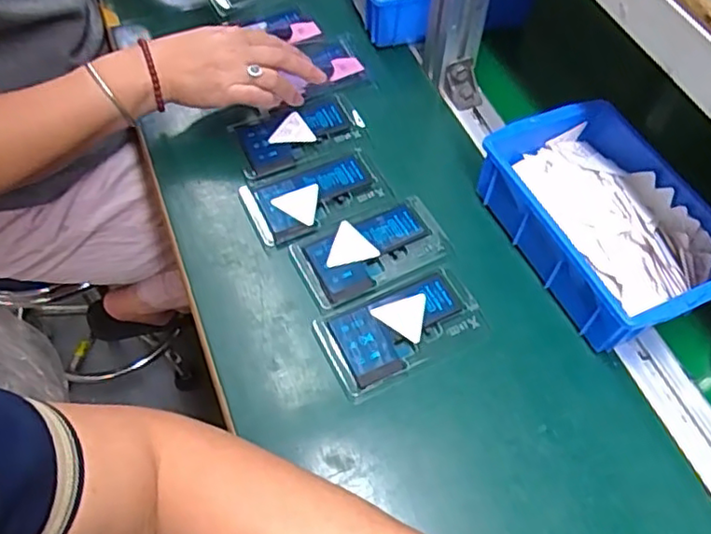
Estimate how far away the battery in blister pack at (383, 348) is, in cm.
49.8
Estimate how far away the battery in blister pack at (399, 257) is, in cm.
53.8
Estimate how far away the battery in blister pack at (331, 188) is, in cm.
56.5
